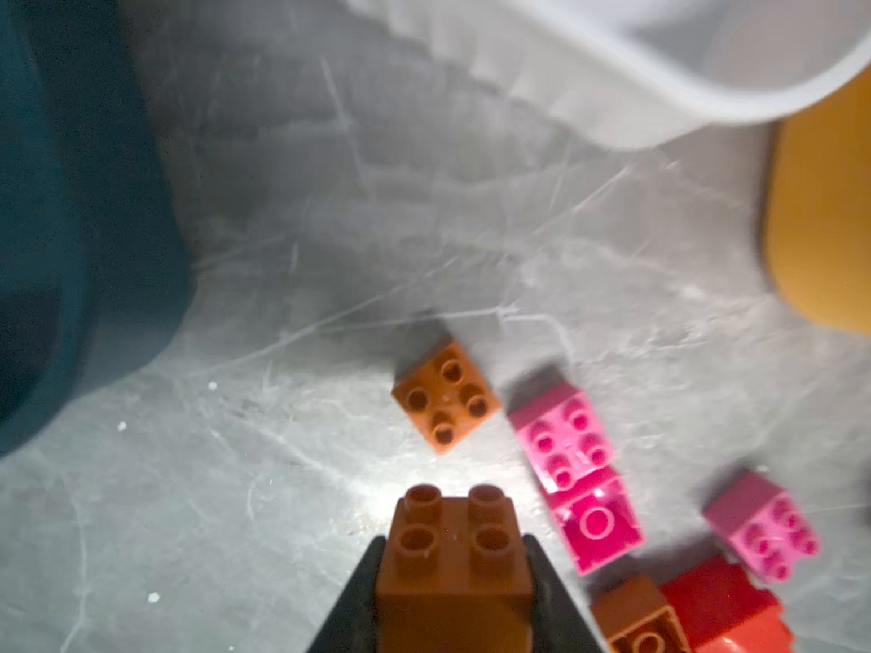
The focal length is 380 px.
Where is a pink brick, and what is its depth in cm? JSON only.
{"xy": [592, 511], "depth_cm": 15.6}
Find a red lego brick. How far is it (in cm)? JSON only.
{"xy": [739, 638], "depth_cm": 16.0}
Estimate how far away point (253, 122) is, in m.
0.145
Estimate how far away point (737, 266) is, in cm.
17.1
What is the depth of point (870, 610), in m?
0.201
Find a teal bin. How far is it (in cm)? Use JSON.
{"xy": [17, 217], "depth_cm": 13.8}
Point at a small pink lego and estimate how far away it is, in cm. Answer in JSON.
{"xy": [754, 515], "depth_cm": 16.6}
